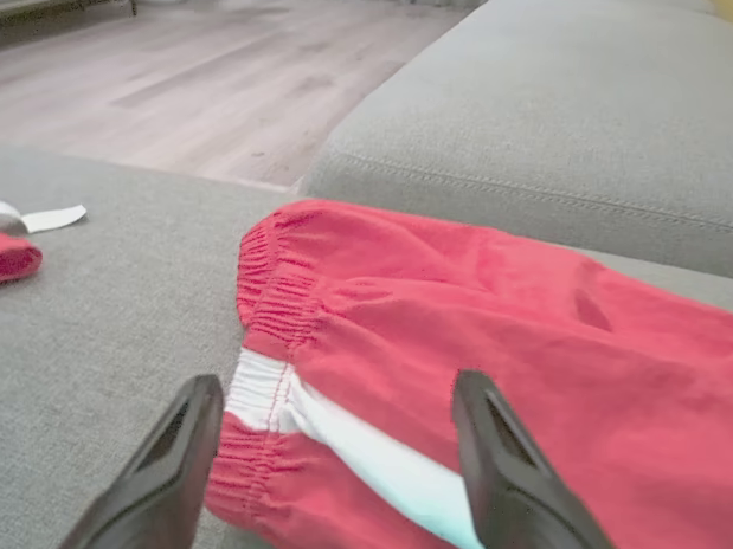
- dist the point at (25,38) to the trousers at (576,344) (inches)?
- 109.6 in
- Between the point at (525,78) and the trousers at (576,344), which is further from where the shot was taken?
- the point at (525,78)
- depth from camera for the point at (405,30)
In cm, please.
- 276.7 cm
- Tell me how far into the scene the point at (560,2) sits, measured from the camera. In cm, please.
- 117.5 cm
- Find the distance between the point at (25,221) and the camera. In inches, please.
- 12.4 in
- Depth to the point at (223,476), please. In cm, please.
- 14.7 cm
